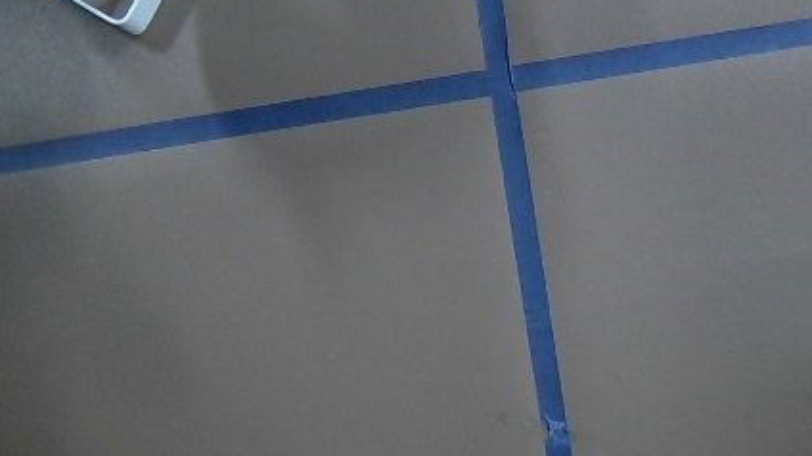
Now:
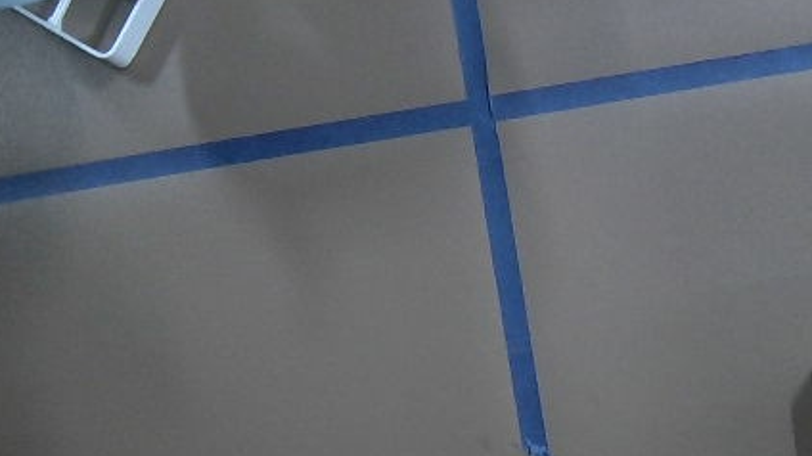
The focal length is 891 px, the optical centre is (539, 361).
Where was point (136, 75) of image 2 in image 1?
[151, 43]
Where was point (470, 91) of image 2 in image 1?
[490, 60]
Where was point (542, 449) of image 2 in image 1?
[561, 425]
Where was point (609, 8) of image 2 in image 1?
out of view
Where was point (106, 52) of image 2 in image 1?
[120, 19]
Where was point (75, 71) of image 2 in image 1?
[89, 38]
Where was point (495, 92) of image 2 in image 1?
[515, 62]
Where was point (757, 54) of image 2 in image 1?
[783, 24]
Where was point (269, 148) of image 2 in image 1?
[285, 118]
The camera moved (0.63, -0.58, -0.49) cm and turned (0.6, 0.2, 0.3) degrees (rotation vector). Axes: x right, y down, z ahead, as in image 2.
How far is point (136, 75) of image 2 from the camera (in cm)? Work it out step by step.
Same point in image 1: (151, 43)
Lens distortion: small
With the camera's turn undone = (151, 43) rotated by (-0.6, -0.2, -0.3) degrees = (147, 55)
Parallax in y = 55 - 75 = -20 px
Pixels from centre = 55 - 361 = -306 px
Depth = (focal length * move down - pixels from centre * move ahead) / parallax = (891 * (-0.58) - (-306) * (-0.49)) / (-20) = (-516.78 - 149.94) / (-20) = -666.72 / (-20) = 33.3 cm
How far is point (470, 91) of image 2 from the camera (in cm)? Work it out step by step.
Same point in image 1: (490, 60)
Lens distortion: small
With the camera's turn undone = (490, 60) rotated by (-0.6, -0.2, -0.3) degrees = (486, 71)
Parallax in y = 71 - 91 = -20 px
Pixels from centre = 71 - 361 = -290 px
Depth = (focal length * move down - pixels from centre * move ahead) / parallax = (891 * (-0.58) - (-290) * (-0.49)) / (-20) = (-516.78 - 142.1) / (-20) = -658.88 / (-20) = 32.9 cm
